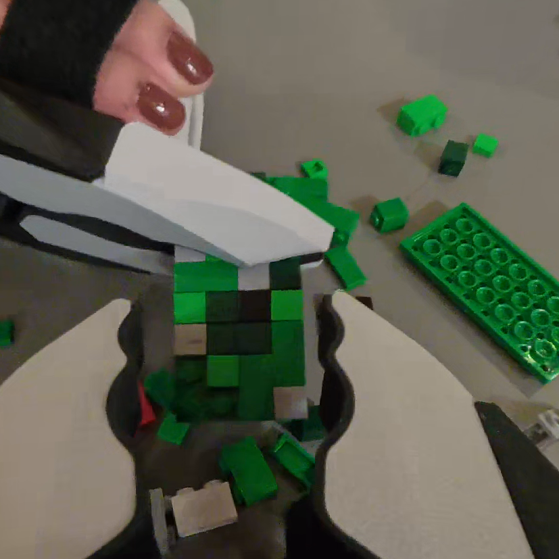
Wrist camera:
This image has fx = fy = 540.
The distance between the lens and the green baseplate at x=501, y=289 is 19 cm.
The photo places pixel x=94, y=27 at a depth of 12 cm.
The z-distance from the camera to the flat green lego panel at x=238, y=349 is 13 cm.
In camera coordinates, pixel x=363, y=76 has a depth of 25 cm.
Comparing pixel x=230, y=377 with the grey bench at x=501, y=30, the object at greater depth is the grey bench at x=501, y=30.
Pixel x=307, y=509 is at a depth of 14 cm.
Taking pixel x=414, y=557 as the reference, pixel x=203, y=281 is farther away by 7 cm.
